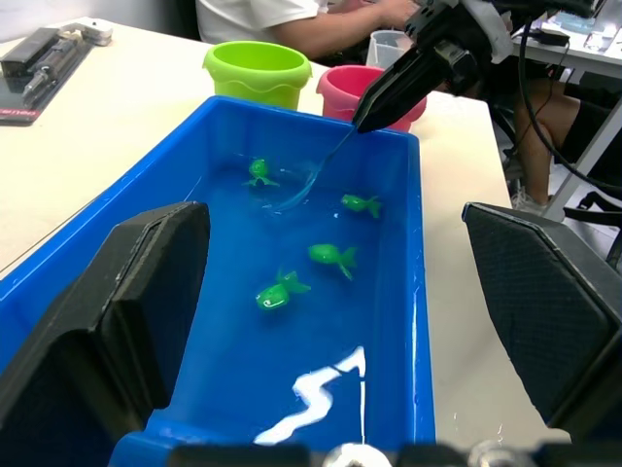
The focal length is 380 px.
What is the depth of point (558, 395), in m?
0.064
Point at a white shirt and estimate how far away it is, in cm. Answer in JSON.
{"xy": [225, 19], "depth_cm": 84.9}
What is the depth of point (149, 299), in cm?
6.1
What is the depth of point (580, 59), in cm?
101.3
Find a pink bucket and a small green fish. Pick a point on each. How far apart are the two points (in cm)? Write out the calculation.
Pink bucket: at (344, 78), depth ~ 42.3 cm
Small green fish: at (355, 203), depth ~ 34.4 cm
Gap in the image plane ~ 14.5 cm
Depth gap = 42.3 - 34.4 = 7.9 cm
Total distance = sqrt(gap in the image plane**2 + depth gap**2) = sqrt(14.5**2 + 7.9**2) = 16.5 cm
